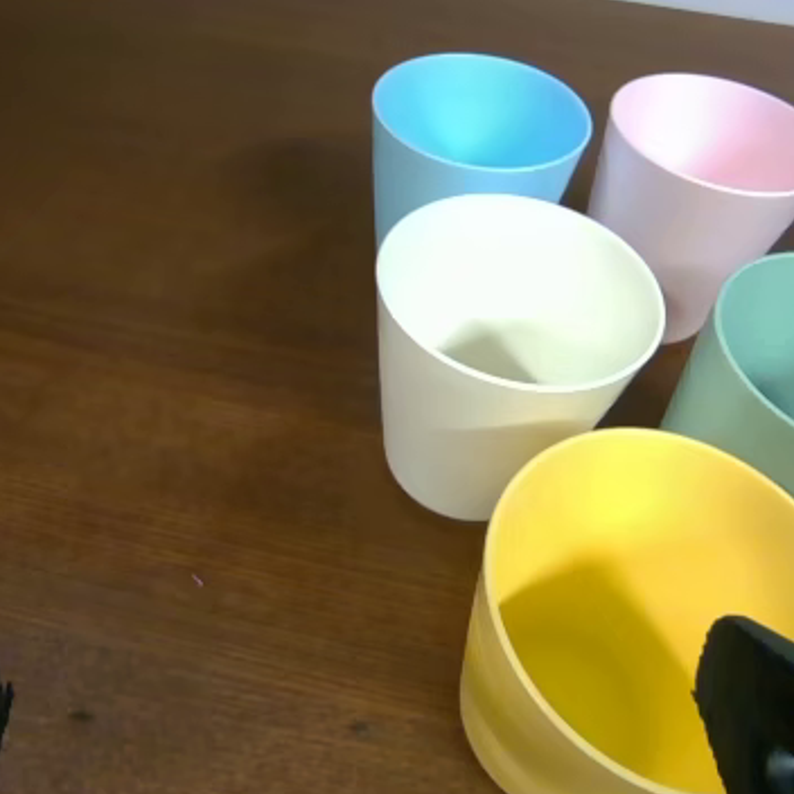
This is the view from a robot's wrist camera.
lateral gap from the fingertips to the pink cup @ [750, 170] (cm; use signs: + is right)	15.0
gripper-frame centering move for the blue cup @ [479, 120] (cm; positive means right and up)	(4.7, 4.5)
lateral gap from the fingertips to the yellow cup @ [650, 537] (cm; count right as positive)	7.4
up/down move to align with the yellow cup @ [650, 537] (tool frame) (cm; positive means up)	-4.0
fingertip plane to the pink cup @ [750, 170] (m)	0.220
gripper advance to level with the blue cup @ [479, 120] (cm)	23.4
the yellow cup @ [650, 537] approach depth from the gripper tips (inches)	3.1
